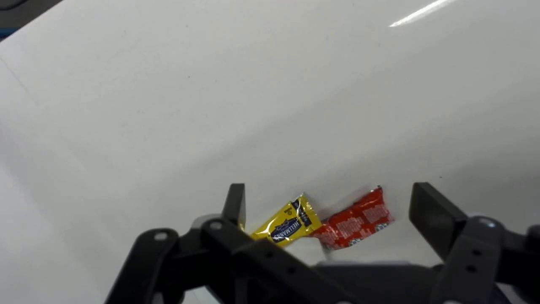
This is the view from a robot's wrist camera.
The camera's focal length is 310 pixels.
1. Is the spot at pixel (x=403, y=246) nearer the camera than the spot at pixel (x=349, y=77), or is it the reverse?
The spot at pixel (x=349, y=77)
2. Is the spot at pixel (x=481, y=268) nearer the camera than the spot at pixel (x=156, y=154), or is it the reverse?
The spot at pixel (x=481, y=268)
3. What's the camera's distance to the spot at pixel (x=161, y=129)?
About 22.7 cm
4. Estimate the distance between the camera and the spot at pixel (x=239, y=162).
About 23.5 cm
